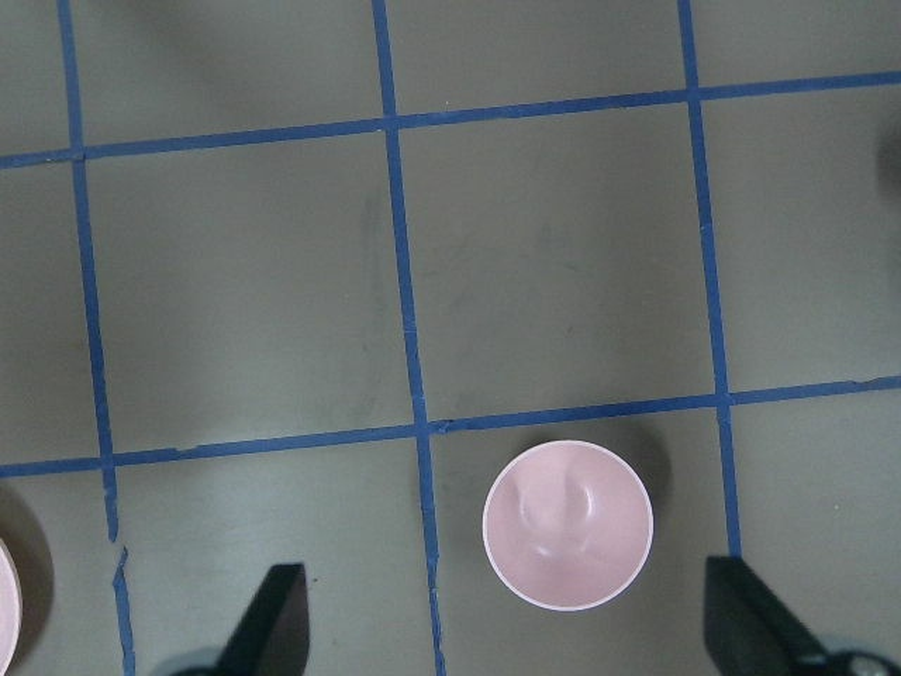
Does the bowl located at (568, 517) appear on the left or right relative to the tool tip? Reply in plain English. For the bowl located at (568, 517), it's right.
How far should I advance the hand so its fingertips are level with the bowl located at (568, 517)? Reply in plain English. 33.3 cm ahead.
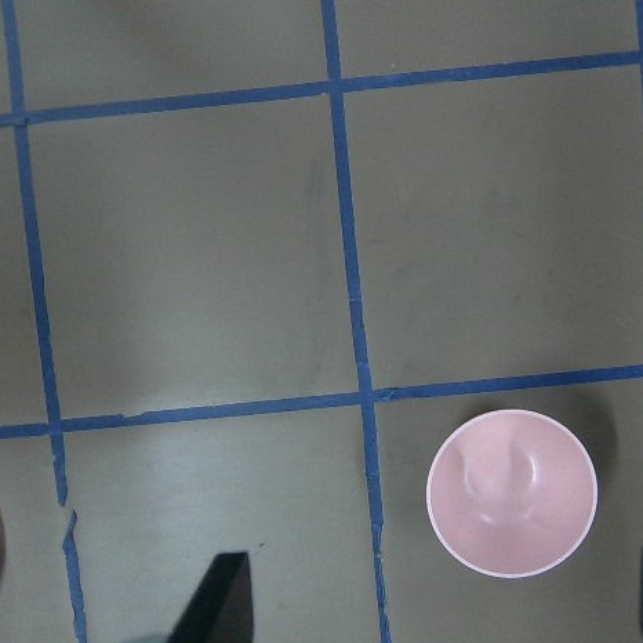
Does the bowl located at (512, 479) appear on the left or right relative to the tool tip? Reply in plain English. For the bowl located at (512, 479), it's right.
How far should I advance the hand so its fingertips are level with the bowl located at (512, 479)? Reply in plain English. 32.7 cm ahead.
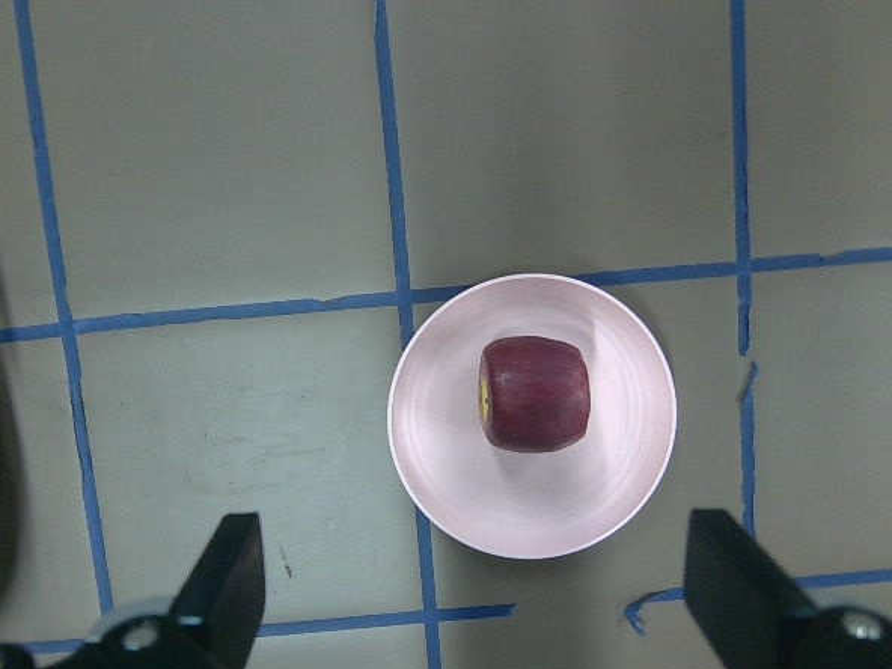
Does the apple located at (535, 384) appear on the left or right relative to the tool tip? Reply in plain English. For the apple located at (535, 384), it's right.
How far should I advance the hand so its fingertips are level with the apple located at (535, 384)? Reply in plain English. 26.4 cm ahead.
